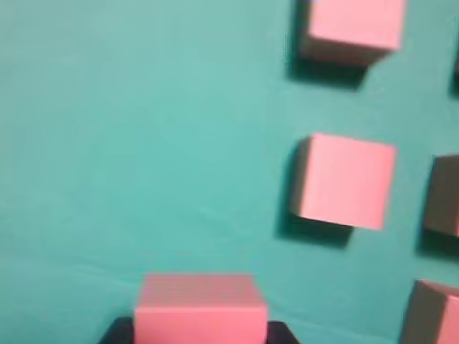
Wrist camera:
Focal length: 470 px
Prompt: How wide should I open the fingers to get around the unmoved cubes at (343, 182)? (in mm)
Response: I'd say 36 mm.

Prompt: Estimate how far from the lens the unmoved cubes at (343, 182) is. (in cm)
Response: Depth: 17.3 cm.

